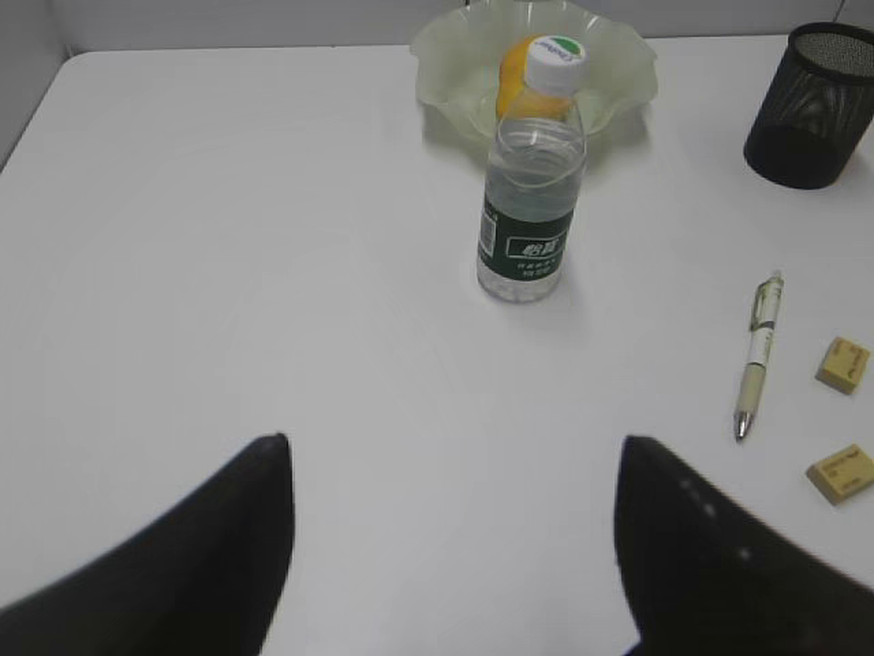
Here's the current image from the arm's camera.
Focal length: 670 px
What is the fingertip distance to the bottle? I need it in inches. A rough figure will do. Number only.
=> 11
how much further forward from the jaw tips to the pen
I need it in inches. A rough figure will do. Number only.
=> 12
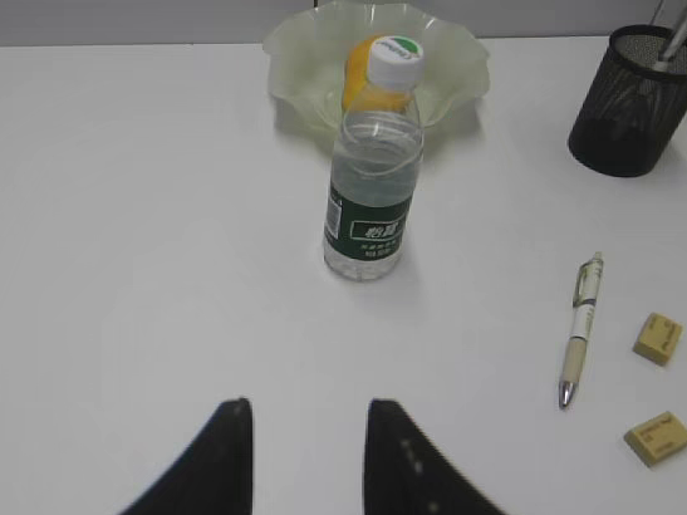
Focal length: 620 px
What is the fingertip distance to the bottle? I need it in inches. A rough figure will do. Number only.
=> 11
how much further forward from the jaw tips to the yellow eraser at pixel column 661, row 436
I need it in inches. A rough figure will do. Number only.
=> 8
